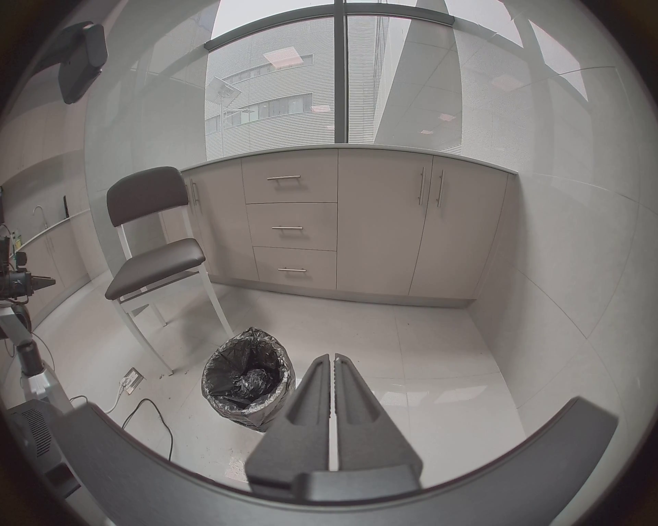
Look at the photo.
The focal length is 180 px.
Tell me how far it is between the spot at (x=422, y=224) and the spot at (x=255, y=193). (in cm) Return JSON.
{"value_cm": 75.4}

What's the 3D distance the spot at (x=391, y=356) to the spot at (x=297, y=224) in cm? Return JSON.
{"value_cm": 71.1}

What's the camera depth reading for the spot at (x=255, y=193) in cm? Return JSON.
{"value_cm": 75.4}

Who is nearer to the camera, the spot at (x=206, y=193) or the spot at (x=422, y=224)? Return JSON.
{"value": "spot at (x=422, y=224)"}

